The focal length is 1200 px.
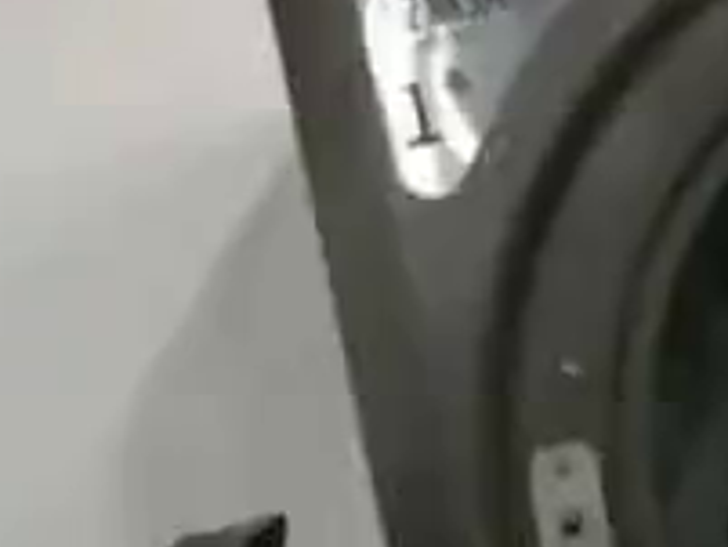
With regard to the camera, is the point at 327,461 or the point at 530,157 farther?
the point at 327,461

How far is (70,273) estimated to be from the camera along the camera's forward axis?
4.295 feet

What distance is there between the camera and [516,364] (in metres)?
0.58

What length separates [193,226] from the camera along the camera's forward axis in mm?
1310

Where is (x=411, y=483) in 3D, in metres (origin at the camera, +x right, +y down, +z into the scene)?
(0.025, 0.104, 0.593)

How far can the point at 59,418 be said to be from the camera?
1298mm

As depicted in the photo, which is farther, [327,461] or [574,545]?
[327,461]

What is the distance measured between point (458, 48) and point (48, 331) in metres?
0.83

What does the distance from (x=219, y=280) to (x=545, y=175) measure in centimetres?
76.9

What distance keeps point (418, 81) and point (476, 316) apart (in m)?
0.12

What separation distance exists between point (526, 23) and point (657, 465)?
229 mm

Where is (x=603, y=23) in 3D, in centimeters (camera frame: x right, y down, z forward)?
(11.8, -12.2, 57.5)

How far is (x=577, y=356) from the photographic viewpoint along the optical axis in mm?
583

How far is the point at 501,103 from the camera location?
0.58 meters

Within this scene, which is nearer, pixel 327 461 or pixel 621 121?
pixel 621 121

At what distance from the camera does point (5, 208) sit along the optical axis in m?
1.32

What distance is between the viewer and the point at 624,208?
0.58m

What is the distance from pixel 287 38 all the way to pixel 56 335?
775mm

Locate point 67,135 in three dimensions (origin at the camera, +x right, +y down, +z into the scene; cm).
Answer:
(-31.8, -15.0, 132.1)

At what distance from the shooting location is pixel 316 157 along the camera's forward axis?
606 millimetres

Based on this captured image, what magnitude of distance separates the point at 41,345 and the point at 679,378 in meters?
0.86
